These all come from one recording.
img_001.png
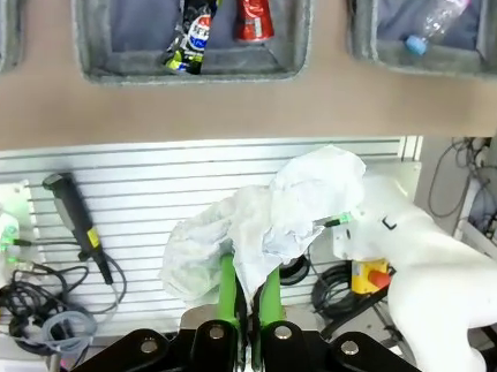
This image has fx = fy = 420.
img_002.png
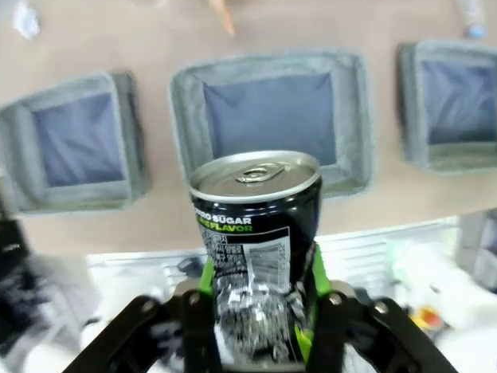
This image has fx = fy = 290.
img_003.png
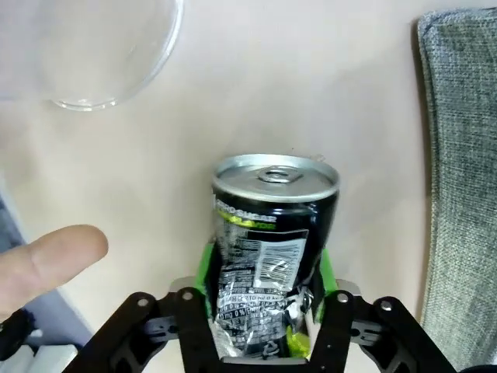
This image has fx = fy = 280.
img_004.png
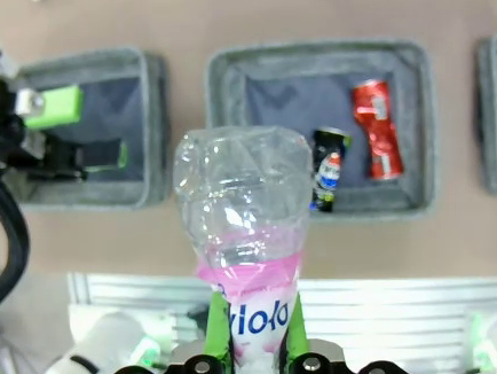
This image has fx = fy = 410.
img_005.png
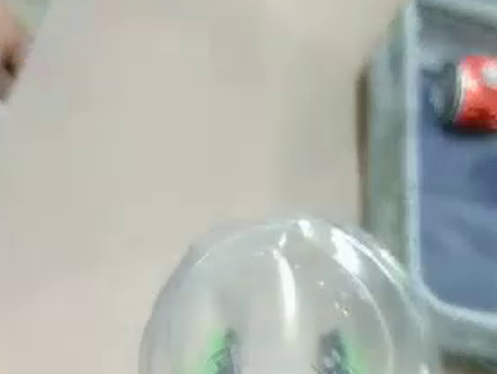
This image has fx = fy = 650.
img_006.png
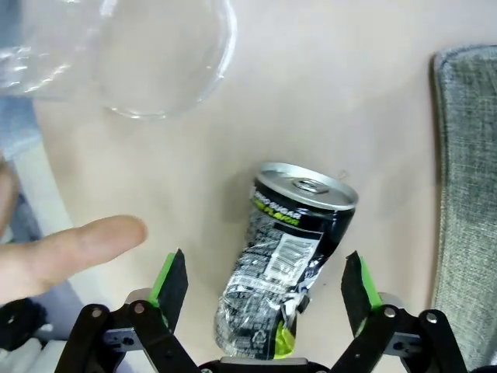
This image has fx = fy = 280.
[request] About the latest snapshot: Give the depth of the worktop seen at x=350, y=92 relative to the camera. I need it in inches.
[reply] about 5.6 inches
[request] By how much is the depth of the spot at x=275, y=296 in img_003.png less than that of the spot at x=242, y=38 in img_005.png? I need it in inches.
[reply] 15.8 inches
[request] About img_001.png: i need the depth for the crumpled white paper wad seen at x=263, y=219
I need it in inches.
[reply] about 5.4 inches
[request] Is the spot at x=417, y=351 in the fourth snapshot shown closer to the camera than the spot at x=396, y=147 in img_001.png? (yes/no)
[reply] yes
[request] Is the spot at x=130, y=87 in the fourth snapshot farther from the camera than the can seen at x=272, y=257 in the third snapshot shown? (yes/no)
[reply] yes
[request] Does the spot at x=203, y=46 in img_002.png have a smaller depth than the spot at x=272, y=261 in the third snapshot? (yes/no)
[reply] no
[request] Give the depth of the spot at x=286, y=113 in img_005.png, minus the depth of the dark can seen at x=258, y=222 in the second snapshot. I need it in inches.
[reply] 15.2 inches
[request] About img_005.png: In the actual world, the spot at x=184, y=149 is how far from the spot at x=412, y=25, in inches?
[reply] about 7.1 inches
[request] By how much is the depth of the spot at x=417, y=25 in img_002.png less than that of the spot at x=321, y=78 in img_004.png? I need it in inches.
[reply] 6.4 inches
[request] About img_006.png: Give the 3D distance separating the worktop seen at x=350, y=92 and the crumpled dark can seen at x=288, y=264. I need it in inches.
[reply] about 3.8 inches
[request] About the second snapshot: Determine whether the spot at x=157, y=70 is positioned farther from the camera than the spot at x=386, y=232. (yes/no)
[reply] no
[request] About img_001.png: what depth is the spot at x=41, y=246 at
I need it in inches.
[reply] about 29.9 inches
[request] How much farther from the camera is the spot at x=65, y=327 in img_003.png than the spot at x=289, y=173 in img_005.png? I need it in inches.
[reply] 32.2 inches
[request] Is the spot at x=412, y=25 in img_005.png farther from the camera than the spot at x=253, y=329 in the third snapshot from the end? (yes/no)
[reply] yes
